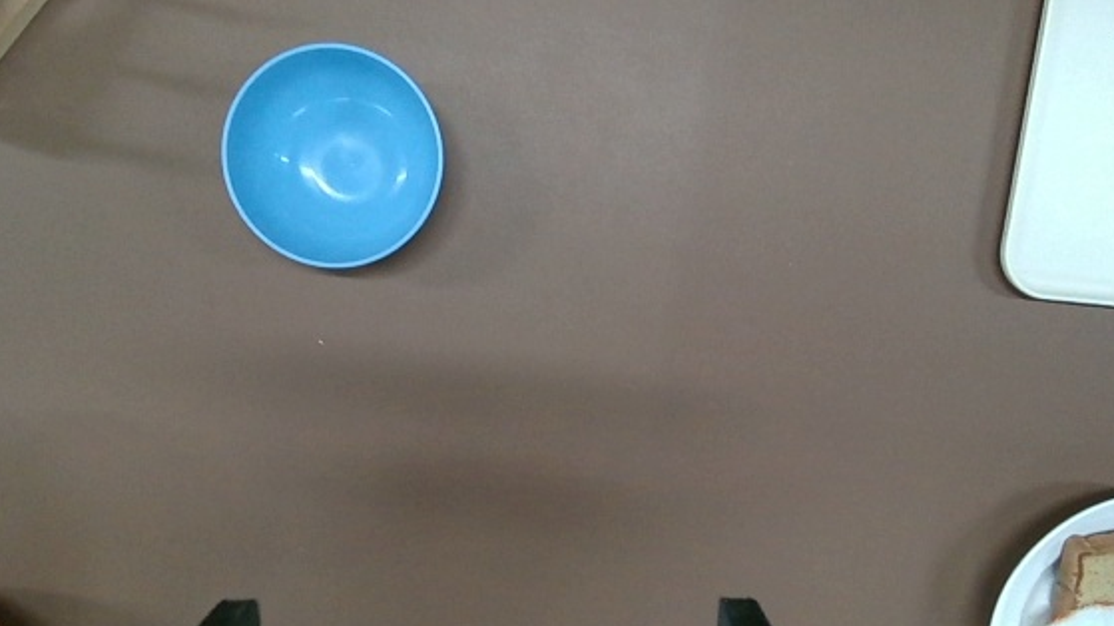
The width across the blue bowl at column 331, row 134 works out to 13.4cm.
